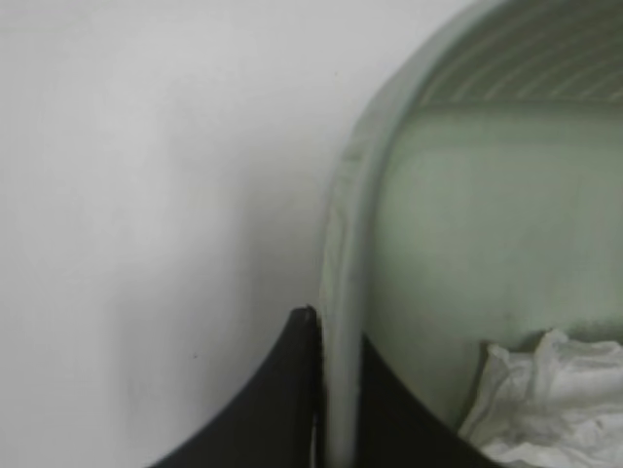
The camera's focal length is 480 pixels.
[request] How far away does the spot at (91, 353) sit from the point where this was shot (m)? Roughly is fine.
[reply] approx. 0.18 metres
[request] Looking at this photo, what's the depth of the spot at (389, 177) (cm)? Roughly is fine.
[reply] approx. 18 centimetres
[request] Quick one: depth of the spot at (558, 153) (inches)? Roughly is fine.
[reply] approx. 8 inches
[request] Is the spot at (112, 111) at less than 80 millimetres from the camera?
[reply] nope
